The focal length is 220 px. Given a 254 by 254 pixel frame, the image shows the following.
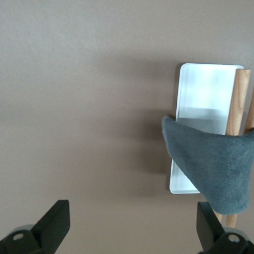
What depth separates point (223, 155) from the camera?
24.9 centimetres

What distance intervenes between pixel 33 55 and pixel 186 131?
0.253m

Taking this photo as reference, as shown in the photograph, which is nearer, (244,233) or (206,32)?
(206,32)

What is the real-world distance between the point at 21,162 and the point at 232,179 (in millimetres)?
341

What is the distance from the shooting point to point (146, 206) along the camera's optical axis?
0.427m

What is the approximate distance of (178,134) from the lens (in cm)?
31.7

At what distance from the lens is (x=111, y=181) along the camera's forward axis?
40.7 centimetres

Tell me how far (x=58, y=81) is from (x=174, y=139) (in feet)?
0.658

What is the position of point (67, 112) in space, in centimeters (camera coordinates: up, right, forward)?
(2.4, -9.7, 36.6)

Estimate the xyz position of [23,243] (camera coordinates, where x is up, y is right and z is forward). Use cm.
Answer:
(-5.5, -4.9, 10.5)

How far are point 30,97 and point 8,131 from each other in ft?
0.231

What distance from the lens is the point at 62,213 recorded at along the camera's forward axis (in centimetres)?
14.4

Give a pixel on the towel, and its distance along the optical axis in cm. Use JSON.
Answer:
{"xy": [218, 163], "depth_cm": 25.5}

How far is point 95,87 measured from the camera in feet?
1.165

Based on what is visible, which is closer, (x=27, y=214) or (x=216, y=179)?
(x=216, y=179)

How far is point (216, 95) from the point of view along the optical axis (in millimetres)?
357

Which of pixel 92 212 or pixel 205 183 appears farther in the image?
pixel 92 212

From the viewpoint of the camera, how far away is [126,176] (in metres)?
0.405
